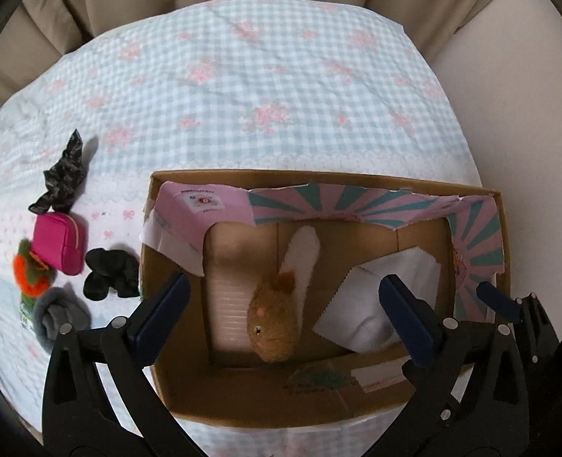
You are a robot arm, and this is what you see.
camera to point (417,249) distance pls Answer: 9.3 inches
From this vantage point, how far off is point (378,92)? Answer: 11.4 inches
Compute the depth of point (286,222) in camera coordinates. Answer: 9.0 inches
